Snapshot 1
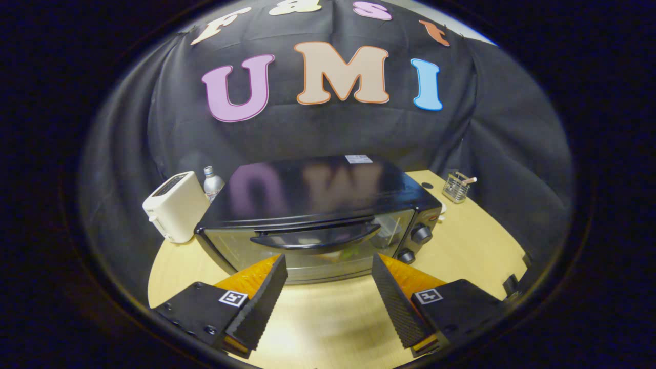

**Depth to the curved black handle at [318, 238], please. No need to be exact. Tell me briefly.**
Maybe 16cm.

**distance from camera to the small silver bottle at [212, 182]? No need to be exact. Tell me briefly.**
Close to 35cm.

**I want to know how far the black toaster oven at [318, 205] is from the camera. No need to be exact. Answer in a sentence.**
It's about 19cm away.

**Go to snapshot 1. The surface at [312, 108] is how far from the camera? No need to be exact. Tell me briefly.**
Looks like 53cm.

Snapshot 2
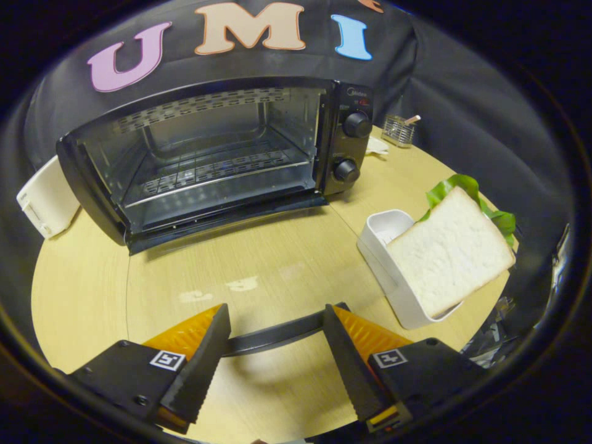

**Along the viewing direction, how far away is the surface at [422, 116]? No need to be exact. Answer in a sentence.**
I'd say 73cm.

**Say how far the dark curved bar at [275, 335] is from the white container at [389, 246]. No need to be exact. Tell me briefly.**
Roughly 15cm in a straight line.

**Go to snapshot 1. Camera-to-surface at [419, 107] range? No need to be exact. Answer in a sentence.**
It's 56cm away.

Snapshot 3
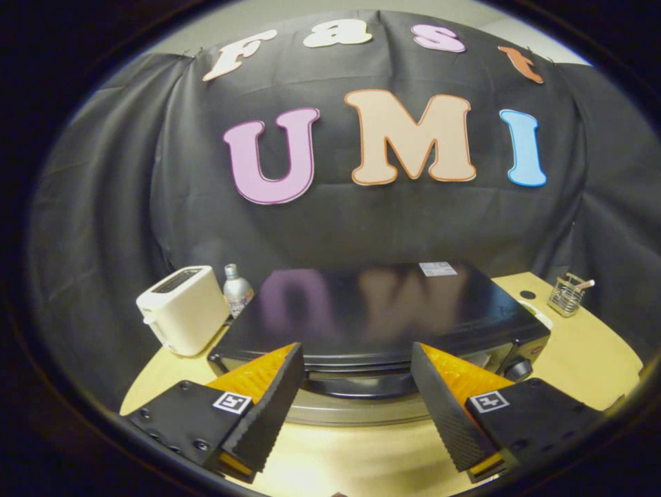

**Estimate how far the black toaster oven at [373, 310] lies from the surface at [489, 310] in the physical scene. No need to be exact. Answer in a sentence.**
I get 12cm.

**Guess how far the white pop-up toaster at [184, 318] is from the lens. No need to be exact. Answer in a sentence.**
That's 36cm.

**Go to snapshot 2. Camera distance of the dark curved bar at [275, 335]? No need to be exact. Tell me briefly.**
15cm, roughly.

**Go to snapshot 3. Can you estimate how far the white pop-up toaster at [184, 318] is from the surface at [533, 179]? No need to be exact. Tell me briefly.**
About 101cm.

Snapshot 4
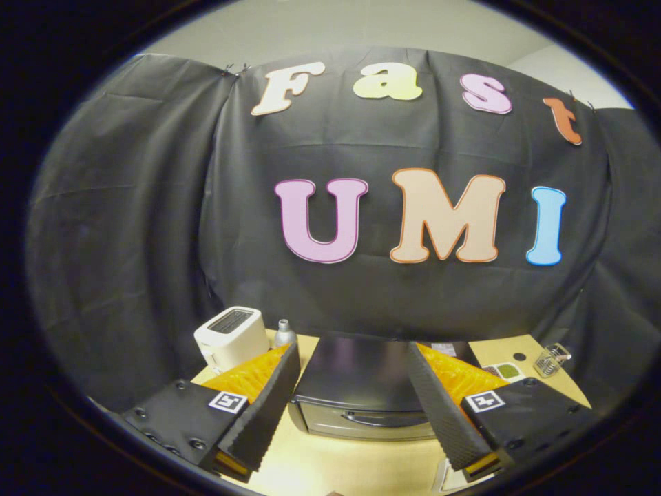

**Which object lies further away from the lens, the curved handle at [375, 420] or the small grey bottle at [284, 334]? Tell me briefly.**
Farther: the small grey bottle

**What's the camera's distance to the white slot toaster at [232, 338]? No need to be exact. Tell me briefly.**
Somewhere near 46cm.

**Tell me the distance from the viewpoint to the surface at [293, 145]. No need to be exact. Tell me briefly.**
68cm, roughly.

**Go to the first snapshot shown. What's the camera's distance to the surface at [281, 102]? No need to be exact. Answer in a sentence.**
It's roughly 49cm from the lens.

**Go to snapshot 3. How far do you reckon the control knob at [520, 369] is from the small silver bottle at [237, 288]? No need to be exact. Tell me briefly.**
About 46cm apart.

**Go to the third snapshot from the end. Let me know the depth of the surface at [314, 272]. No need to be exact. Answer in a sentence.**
I'd estimate 21cm.

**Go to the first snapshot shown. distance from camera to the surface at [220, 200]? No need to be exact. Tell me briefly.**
19cm from the camera.

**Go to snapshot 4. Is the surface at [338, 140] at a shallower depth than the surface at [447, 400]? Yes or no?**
no

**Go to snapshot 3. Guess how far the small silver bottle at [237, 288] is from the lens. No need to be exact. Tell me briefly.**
40cm from the camera.

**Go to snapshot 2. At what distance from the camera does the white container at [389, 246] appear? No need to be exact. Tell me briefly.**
About 20cm from the camera.

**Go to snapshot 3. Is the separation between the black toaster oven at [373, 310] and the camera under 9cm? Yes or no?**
no

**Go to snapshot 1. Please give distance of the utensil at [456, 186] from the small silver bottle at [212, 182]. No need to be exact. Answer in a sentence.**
That's roughly 77cm.

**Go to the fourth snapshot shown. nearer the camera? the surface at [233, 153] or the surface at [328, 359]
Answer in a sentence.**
I'd say the surface at [328, 359].

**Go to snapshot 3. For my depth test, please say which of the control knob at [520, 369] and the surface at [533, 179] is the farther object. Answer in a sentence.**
It would be the surface at [533, 179].

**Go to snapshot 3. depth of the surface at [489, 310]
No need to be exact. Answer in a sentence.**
It's 18cm away.

